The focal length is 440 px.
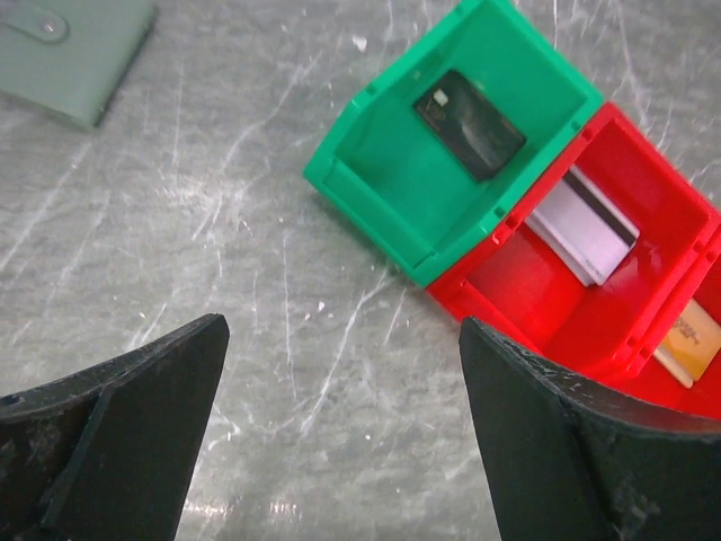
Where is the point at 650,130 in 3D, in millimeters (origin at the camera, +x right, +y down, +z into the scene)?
(272, -133, 407)

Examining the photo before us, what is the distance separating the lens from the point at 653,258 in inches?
13.11

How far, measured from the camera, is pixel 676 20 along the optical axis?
0.431 m

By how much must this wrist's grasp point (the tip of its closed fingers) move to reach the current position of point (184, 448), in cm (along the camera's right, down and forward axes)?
(-4.7, 2.7, -3.4)

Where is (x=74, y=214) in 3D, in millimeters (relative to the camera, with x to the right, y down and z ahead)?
(-202, -42, 310)

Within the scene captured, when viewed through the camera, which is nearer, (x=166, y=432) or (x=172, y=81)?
(x=166, y=432)

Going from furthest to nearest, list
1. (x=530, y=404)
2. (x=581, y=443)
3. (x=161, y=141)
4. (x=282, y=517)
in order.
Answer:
1. (x=161, y=141)
2. (x=282, y=517)
3. (x=530, y=404)
4. (x=581, y=443)

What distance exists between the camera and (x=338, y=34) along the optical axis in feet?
1.199

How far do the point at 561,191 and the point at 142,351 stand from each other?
13.46 inches

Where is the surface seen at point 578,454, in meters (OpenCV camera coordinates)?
(0.036, 0.030, 0.072)

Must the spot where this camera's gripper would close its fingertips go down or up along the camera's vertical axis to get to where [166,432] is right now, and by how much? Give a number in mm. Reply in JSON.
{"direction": "down", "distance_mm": 19}

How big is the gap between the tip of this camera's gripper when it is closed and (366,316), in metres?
0.187

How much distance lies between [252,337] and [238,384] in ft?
0.114

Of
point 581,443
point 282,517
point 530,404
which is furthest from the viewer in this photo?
point 282,517

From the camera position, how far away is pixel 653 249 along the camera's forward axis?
0.344 metres

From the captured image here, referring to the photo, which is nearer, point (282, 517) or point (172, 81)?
point (282, 517)

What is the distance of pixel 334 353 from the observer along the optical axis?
0.327 metres

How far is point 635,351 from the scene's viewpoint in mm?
281

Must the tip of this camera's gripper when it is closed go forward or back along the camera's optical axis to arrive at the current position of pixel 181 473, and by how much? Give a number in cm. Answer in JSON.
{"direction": "back", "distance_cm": 3.5}

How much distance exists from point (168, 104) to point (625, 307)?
1.205ft

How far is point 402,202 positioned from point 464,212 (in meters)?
0.052

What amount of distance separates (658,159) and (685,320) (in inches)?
6.05

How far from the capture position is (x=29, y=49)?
0.994 ft

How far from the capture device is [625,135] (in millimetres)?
307

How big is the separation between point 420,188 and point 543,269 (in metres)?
0.123

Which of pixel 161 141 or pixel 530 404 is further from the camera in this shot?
pixel 161 141

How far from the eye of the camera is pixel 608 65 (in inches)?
16.10
